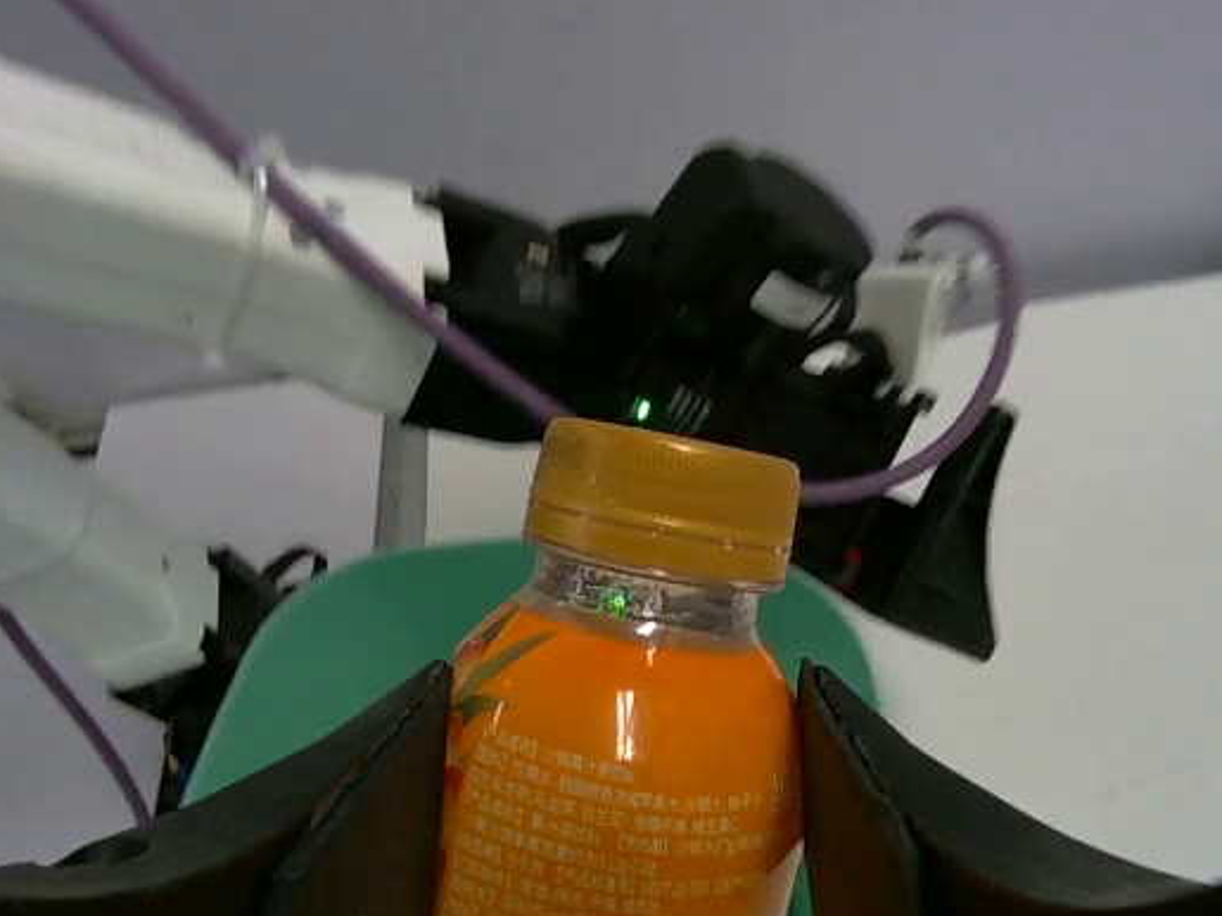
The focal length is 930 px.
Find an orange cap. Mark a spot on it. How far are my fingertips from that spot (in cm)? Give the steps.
Where the fingertips would meet: pixel (632, 682), depth ≈ 14.9 cm
Orange cap: pixel (632, 499), depth ≈ 11.9 cm
Ahead = object depth - fingertip depth = 11.9 - 14.9 = -3.0 cm
Right of the fingertips ≈ 0.1 cm
Down from the fingertips ≈ -2.7 cm
Distance = sqrt(ahead^2 + right^2 + down^2) = sqrt((-3.0)^2 + 0.1^2 + (-2.7)^2) = 4.0 cm
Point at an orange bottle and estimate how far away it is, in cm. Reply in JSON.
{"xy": [620, 767], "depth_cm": 11.2}
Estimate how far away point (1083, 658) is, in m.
0.55
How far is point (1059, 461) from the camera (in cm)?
62.1
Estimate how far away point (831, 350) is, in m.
0.37
